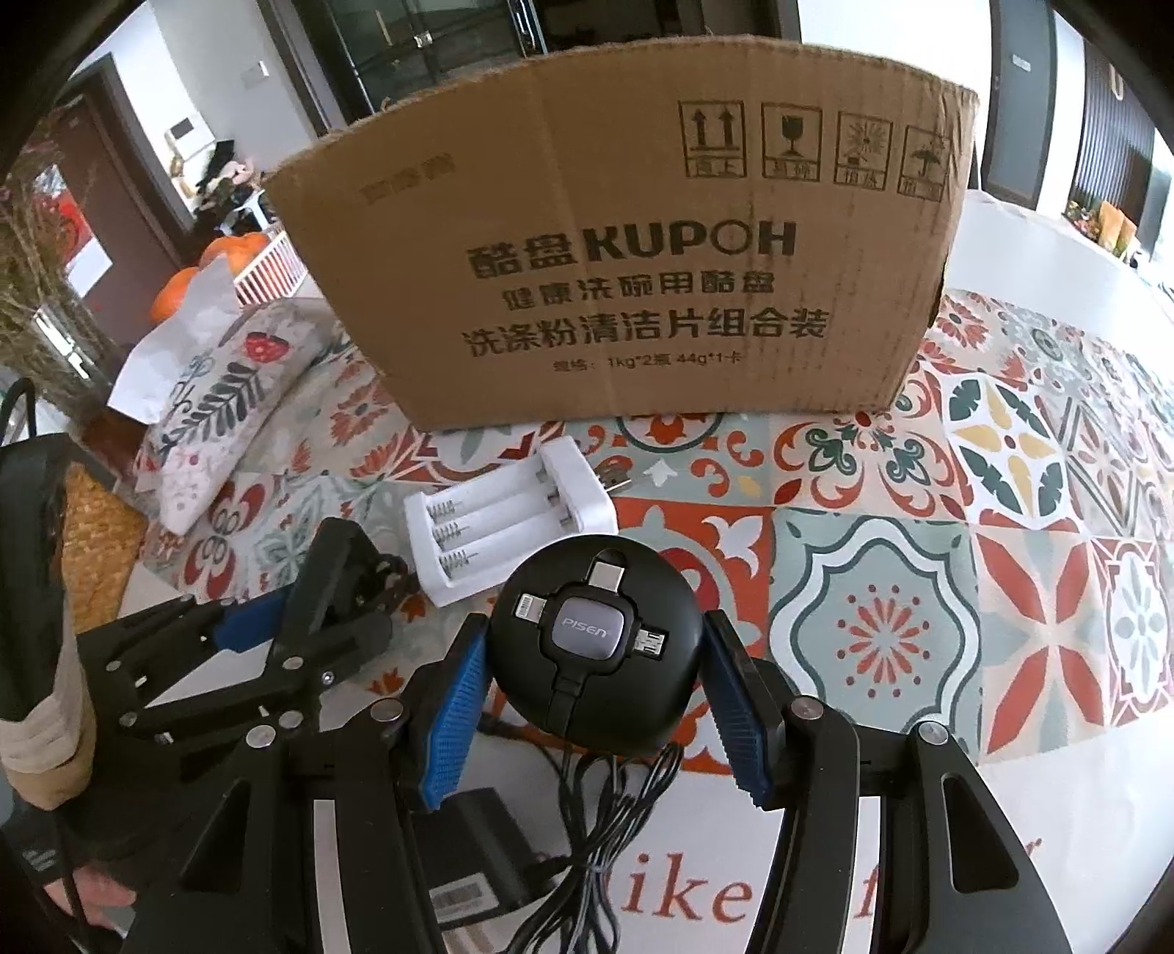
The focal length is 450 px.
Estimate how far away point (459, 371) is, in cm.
17.5
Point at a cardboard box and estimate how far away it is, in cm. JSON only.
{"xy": [727, 223], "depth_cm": 10.8}
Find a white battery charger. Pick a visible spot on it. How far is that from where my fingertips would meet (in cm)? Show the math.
Where the fingertips would meet: at (597, 630), depth ≈ 12.9 cm
White battery charger: at (470, 534), depth ≈ 16.8 cm
Forward = object depth − fingertip depth = 16.8 − 12.9 = 3.9 cm
Right of the fingertips ≈ -4.8 cm
Down from the fingertips ≈ -2.5 cm
Total distance = √(forward² + right² + down²) = √(3.9² + (-4.8)² + (-2.5)²) = 6.7 cm
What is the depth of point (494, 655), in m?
0.103
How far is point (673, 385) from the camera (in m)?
0.173
